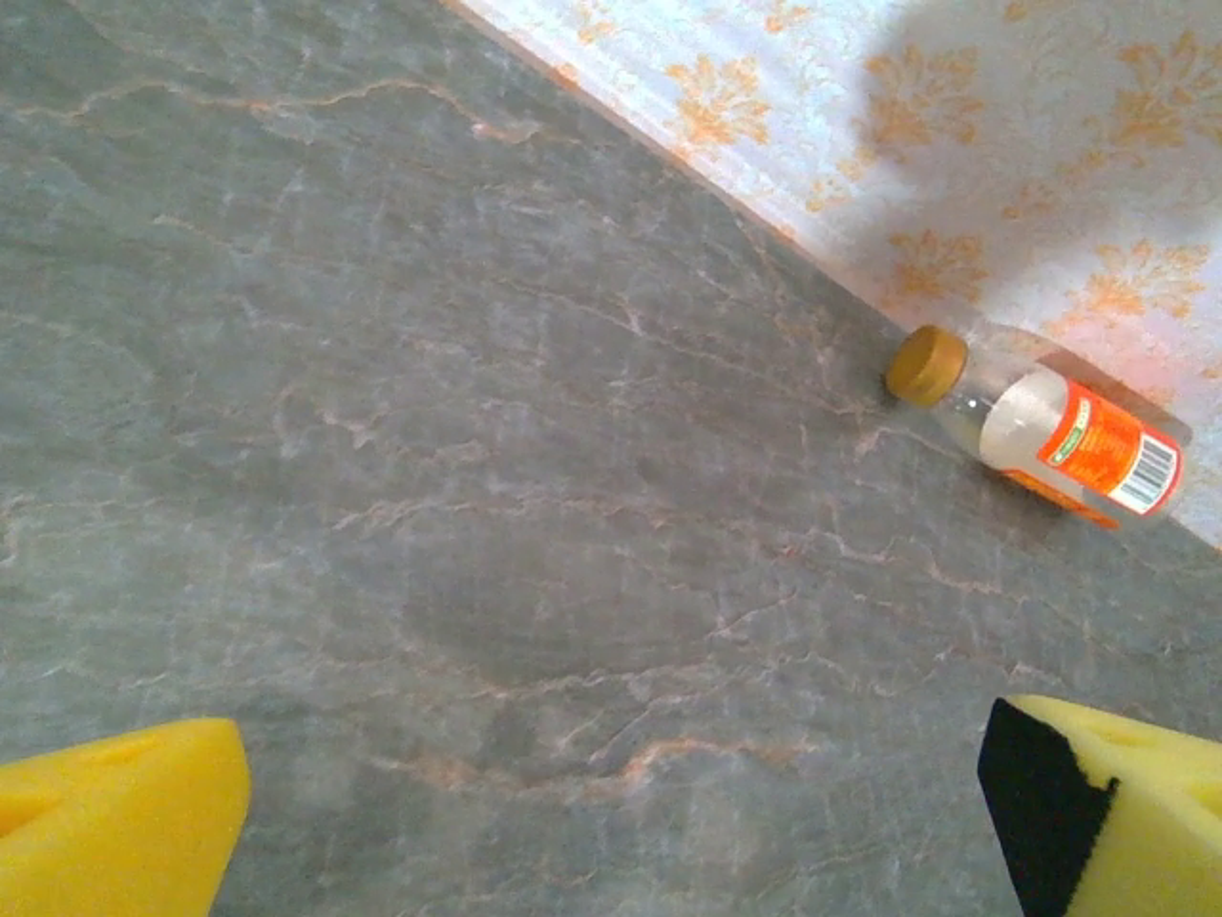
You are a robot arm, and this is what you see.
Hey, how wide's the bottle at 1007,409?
0.057 m
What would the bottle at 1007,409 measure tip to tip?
0.160 m
